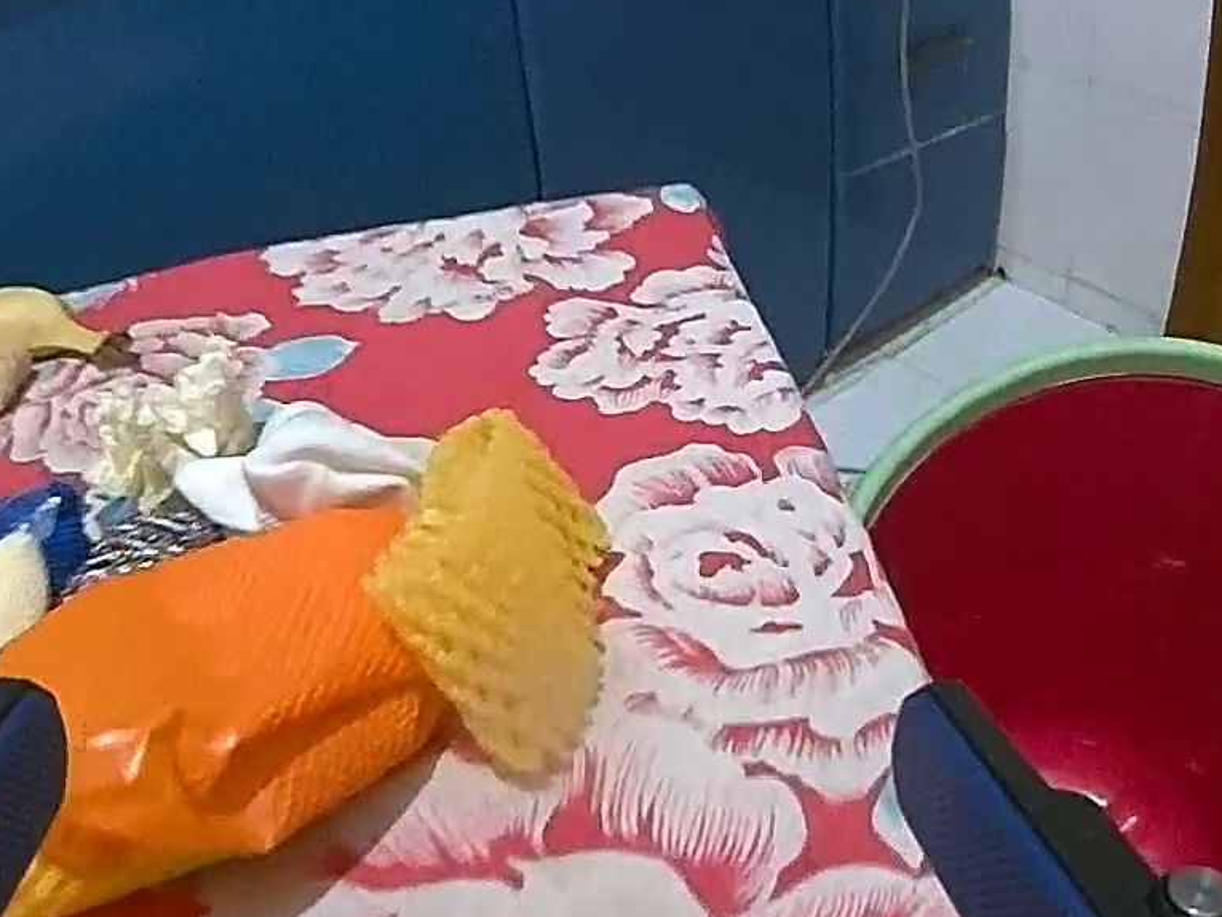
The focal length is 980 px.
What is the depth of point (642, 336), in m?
0.37
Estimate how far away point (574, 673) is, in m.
0.22
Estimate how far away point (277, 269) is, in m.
0.47
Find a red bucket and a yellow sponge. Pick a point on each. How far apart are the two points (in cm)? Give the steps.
Red bucket: at (1218, 612), depth: about 33.4 cm
Yellow sponge: at (491, 569), depth: about 21.6 cm
Difference across the image: about 32.1 cm
Depth difference = 33.4 - 21.6 = 11.8 cm
Total distance = sqrt(difference across the image^2 + depth difference^2) = sqrt(32.1^2 + 11.8^2) = 34.2 cm
